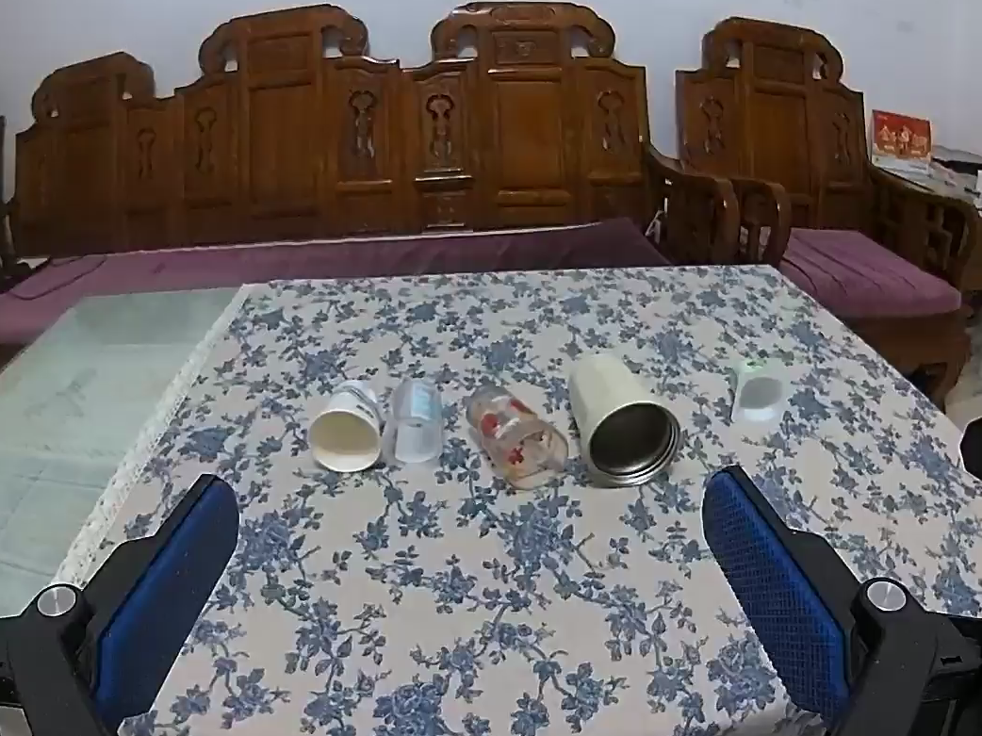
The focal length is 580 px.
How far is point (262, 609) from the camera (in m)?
0.388
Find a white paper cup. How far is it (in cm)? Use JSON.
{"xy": [344, 435], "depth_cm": 53.7}
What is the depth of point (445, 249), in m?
1.455
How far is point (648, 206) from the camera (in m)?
1.591
